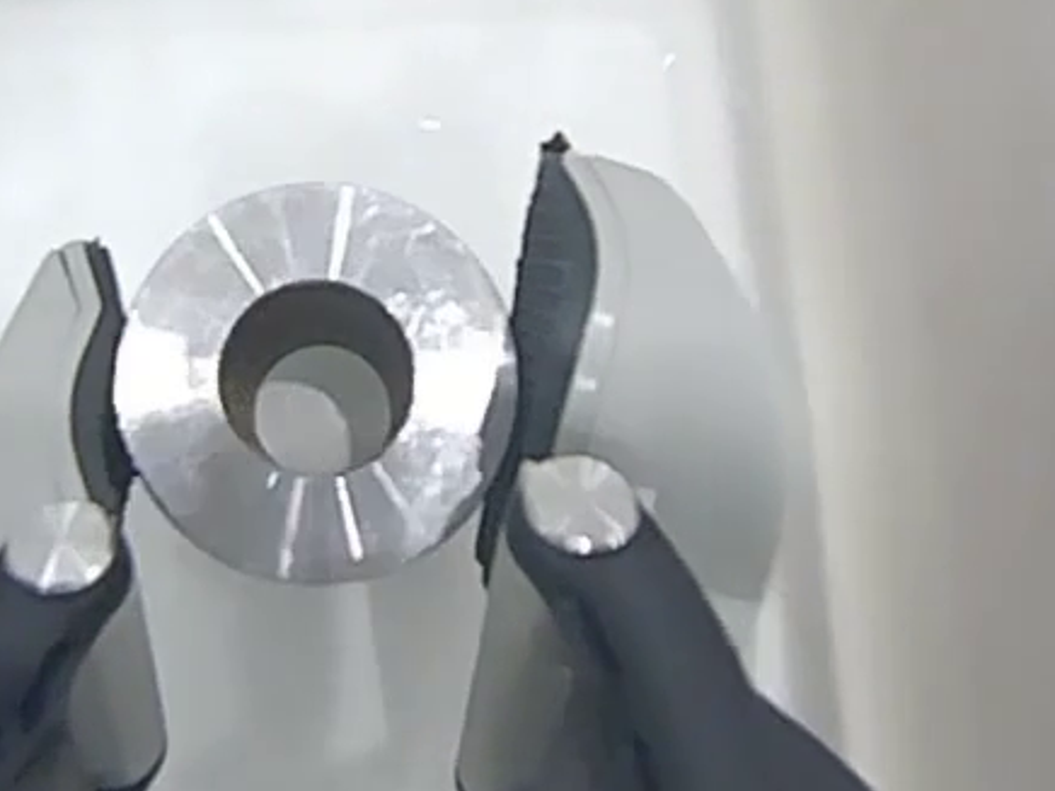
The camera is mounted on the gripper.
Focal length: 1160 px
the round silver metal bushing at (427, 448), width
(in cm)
3.6
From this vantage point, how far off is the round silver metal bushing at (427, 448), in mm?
106
